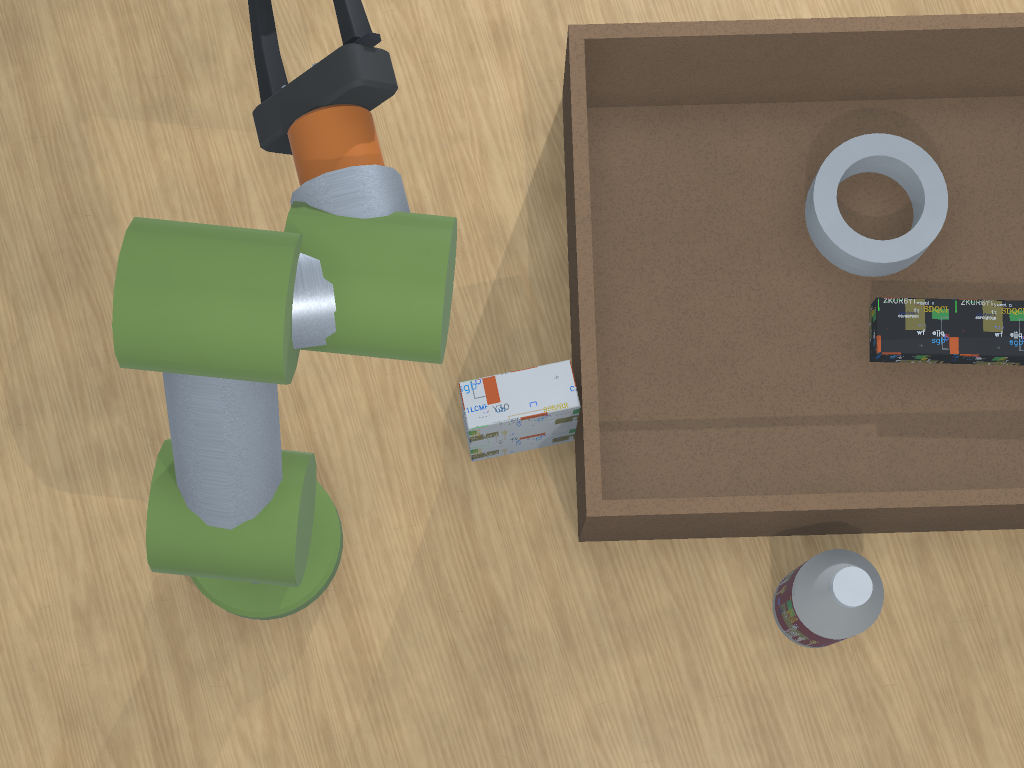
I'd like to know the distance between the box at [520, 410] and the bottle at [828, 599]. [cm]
~28 centimetres

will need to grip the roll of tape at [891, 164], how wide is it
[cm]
~11 centimetres

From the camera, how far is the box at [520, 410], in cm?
~150 centimetres

